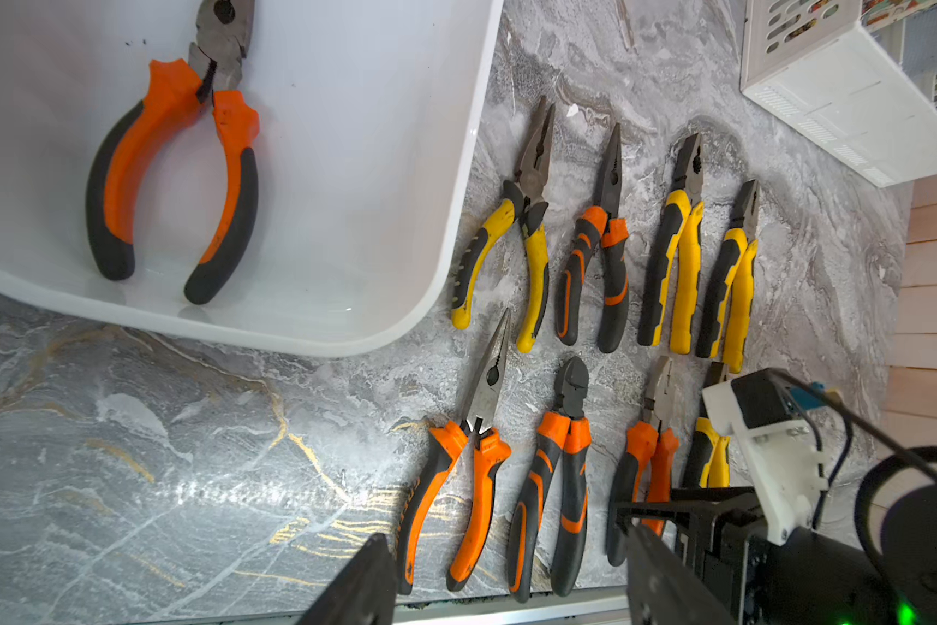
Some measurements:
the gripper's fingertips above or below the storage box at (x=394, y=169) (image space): below
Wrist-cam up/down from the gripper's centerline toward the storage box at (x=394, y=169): up
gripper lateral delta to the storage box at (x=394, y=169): left by 68mm
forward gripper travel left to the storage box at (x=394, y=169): 169mm
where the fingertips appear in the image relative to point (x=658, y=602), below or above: above
